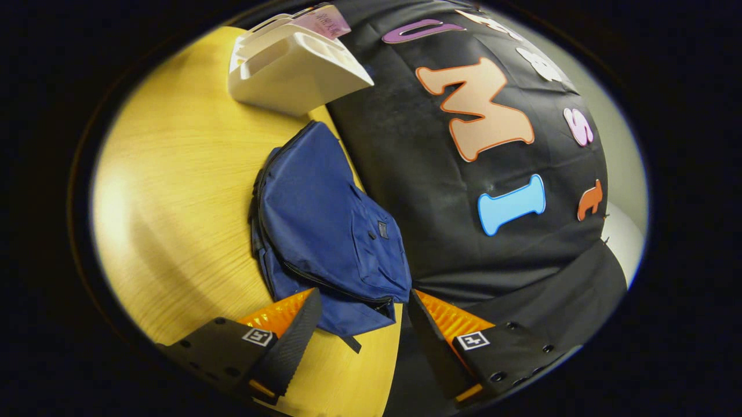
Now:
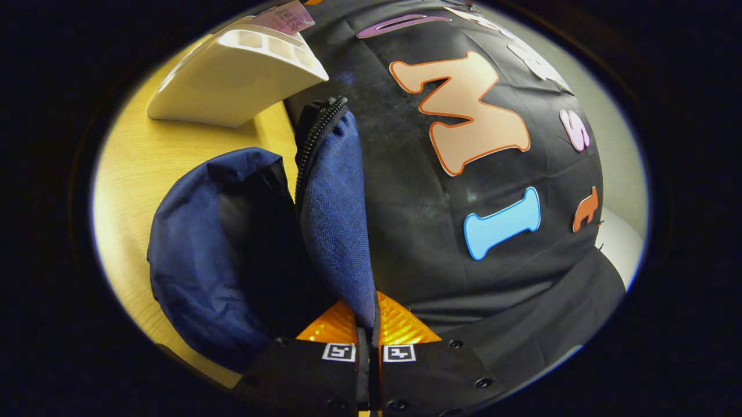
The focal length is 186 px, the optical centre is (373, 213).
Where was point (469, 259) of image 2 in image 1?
[482, 234]
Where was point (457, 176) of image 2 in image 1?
[472, 162]
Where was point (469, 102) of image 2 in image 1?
[482, 102]
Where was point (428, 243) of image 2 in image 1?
[448, 218]
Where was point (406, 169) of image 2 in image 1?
[431, 155]
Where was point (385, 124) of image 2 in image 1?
[413, 119]
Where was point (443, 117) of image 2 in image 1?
[460, 114]
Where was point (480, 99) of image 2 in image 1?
[490, 100]
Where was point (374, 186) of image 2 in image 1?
[405, 168]
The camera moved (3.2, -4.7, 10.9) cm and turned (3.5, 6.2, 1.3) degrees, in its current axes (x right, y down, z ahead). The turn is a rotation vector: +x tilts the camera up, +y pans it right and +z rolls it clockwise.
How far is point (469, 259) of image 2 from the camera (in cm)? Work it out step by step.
Same point in image 1: (482, 234)
Lens distortion: too large to triangulate
Estimated depth: about 51.3 cm
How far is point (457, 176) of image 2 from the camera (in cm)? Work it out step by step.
Same point in image 1: (472, 162)
Lens distortion: too large to triangulate
Estimated depth: about 44.5 cm
